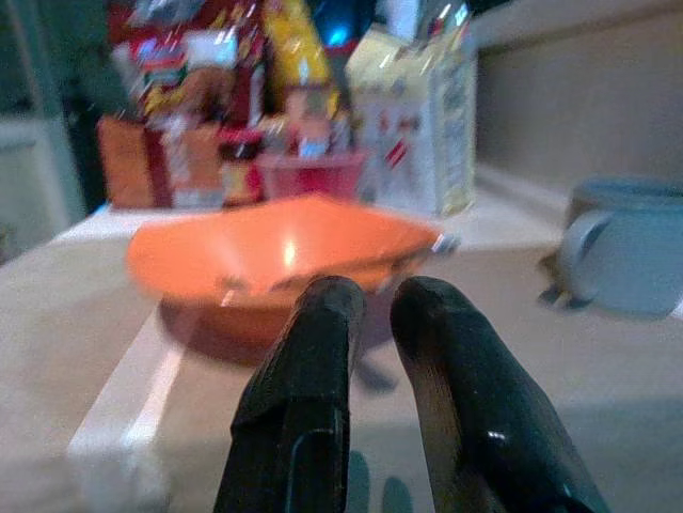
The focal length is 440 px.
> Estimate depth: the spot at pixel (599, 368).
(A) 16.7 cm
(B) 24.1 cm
B
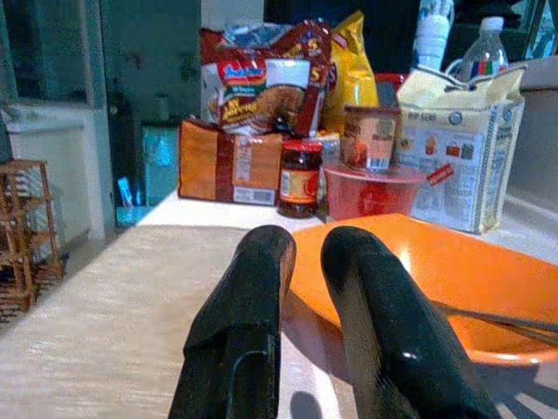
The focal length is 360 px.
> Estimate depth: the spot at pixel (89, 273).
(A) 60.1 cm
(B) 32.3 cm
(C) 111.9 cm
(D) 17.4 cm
B
